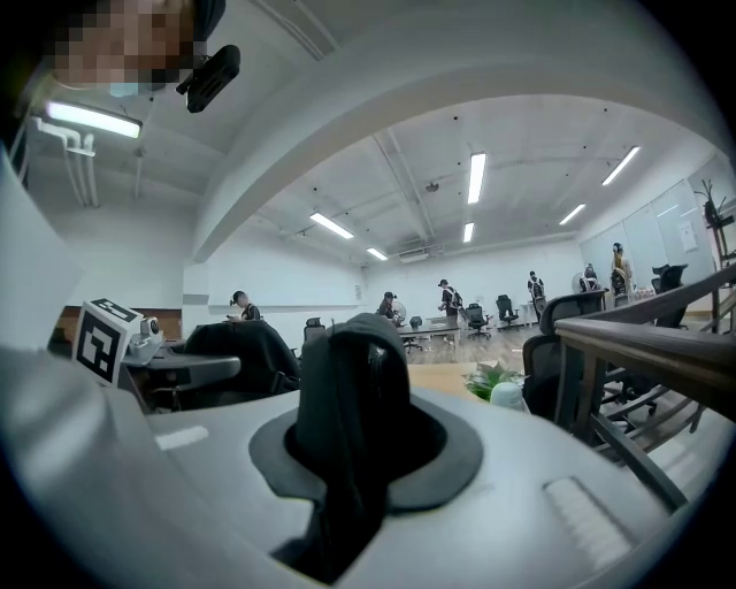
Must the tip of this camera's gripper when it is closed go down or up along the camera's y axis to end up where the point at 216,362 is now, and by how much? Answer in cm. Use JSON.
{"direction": "down", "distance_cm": 2.0}

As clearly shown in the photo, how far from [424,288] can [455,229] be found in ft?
7.74

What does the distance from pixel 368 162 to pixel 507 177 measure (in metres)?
3.28

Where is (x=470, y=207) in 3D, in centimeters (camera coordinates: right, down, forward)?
(296.2, -249.7, 431.4)

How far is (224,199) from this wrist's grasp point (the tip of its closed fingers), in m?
2.30

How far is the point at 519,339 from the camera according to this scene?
11.919 feet

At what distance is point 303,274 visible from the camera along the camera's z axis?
4360 mm

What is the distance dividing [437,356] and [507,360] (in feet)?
5.09

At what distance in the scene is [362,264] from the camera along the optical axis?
658.6cm

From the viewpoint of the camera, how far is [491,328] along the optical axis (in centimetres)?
523.4

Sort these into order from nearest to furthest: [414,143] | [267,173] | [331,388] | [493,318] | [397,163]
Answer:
[331,388], [267,173], [414,143], [397,163], [493,318]

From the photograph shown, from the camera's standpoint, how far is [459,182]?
10.904 ft

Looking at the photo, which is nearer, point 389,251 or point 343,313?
point 343,313

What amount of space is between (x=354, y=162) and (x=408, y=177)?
1172mm

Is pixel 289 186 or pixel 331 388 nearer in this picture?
pixel 331 388

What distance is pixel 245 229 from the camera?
3065mm

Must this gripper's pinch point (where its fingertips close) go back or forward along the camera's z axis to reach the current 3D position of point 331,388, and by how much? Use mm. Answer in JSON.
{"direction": "back", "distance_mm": 37}

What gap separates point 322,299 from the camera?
4.88 meters

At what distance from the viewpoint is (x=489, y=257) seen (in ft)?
17.52

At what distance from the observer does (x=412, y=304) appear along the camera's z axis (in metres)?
6.26

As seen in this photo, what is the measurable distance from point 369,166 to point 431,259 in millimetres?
4248

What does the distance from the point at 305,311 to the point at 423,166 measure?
4259mm

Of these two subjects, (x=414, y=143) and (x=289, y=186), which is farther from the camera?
(x=289, y=186)

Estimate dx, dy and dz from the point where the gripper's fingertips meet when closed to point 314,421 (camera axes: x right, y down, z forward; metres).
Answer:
(-0.017, 0.004, -0.041)

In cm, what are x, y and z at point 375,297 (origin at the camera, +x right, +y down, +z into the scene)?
(26.6, 13.9, 666.7)

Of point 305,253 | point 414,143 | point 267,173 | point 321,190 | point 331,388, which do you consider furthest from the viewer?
point 305,253

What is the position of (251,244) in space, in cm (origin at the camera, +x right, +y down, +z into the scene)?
(-246.5, -103.8, 318.4)
